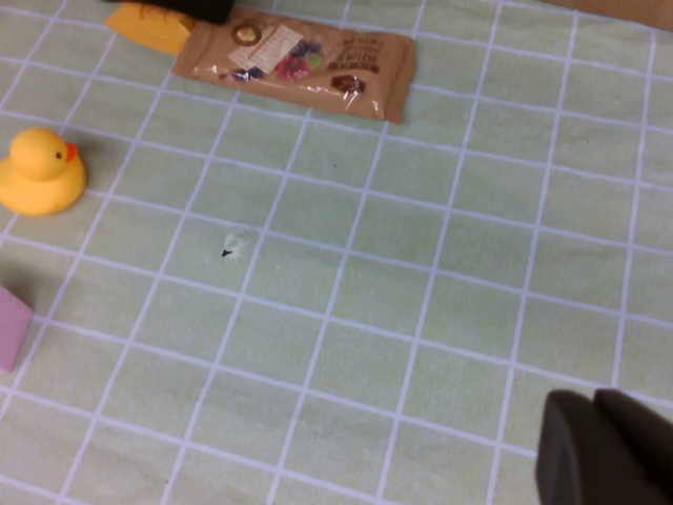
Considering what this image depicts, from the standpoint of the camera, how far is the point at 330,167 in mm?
371

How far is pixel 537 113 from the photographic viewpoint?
379mm

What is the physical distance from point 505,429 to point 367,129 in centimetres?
18.7

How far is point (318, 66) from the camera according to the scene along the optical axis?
384mm

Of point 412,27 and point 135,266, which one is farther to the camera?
point 412,27

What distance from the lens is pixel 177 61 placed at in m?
0.40

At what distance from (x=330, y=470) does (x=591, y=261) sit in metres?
0.17

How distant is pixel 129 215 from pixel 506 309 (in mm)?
215

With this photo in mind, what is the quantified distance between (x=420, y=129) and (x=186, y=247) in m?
0.15

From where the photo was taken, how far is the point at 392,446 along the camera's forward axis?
0.30m

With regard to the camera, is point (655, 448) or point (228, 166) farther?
point (228, 166)

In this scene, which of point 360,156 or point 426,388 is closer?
point 426,388

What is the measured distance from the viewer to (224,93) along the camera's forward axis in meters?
0.40

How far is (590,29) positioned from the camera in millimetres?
403

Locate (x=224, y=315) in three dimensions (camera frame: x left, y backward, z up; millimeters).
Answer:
(58, -337, -25)

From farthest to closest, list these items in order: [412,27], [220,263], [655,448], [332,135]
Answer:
[412,27], [332,135], [220,263], [655,448]

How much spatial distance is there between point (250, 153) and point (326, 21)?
0.363 ft

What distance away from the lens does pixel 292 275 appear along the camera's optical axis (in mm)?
344

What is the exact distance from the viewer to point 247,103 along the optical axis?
1.295 feet

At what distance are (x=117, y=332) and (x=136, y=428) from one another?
0.05m

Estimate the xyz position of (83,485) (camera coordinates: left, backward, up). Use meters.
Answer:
(0.119, -0.305, -0.103)

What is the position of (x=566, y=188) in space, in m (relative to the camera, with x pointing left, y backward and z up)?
(-0.129, -0.357, 0.044)

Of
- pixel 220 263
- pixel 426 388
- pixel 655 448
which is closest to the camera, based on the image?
pixel 655 448
